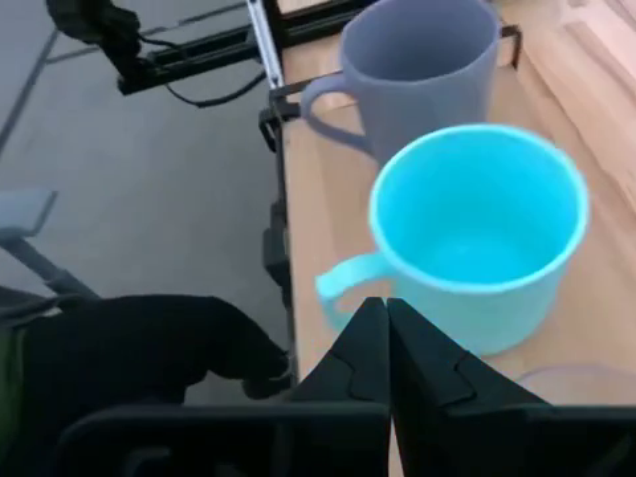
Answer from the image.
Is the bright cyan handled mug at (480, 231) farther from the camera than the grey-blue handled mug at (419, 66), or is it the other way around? the grey-blue handled mug
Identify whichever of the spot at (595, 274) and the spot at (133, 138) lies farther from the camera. the spot at (133, 138)
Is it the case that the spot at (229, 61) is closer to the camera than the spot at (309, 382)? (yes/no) no
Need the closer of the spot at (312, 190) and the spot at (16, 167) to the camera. the spot at (312, 190)
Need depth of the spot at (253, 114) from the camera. about 2.036 metres
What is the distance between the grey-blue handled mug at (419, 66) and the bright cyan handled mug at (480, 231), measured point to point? about 0.124 metres
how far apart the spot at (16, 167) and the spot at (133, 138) about 0.651 metres
